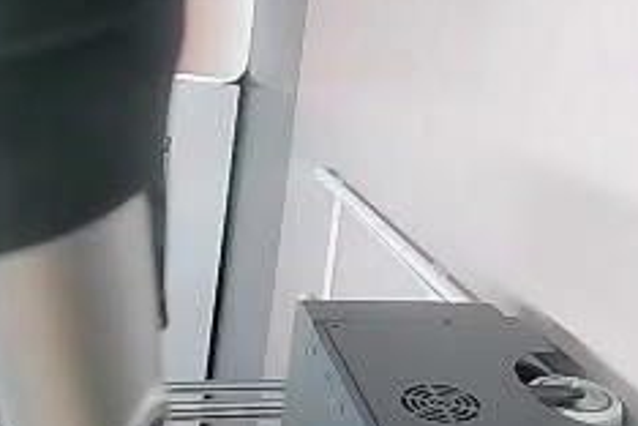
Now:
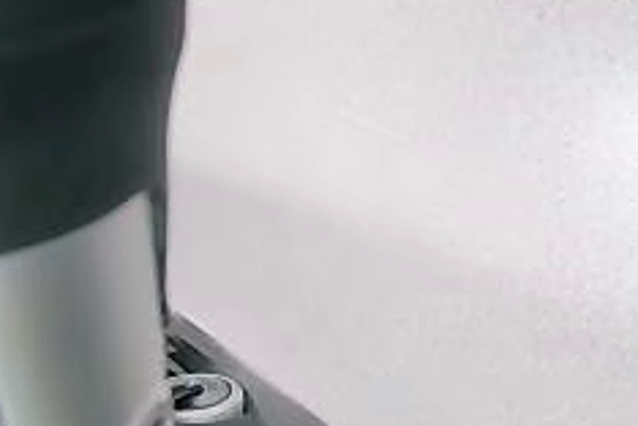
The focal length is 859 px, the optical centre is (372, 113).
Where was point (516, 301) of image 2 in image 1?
out of view
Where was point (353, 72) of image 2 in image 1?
out of view
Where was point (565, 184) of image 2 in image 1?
out of view
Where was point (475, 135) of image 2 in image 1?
out of view
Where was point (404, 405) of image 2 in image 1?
out of view
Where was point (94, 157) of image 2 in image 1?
on the gripper
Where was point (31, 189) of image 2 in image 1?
on the gripper
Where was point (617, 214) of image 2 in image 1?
out of view
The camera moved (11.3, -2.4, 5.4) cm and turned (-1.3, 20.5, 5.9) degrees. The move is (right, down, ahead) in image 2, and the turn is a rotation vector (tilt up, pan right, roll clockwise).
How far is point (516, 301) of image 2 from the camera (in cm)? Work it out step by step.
In image 1: out of view, so can't triangulate
Estimated depth ≈ 71.1 cm
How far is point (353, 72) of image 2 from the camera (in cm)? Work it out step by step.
In image 1: out of view, so can't triangulate
Estimated depth ≈ 93.5 cm
